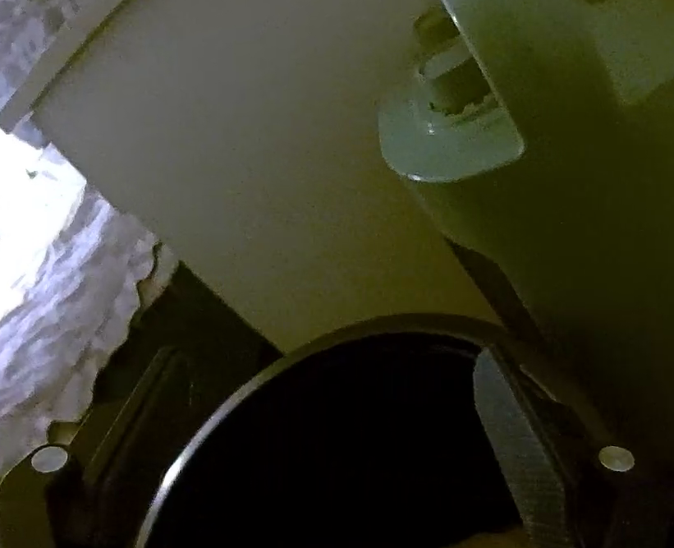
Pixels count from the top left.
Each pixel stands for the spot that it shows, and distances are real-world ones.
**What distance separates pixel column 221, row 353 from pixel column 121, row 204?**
46.0 cm

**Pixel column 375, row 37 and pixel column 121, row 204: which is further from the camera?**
Pixel column 121, row 204

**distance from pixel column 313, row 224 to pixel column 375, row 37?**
20.1 cm

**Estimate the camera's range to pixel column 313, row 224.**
50.3 cm

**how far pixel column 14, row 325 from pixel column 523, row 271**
151.9 cm

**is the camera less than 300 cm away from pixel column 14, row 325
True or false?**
True

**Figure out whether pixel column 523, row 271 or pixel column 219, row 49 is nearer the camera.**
Pixel column 523, row 271

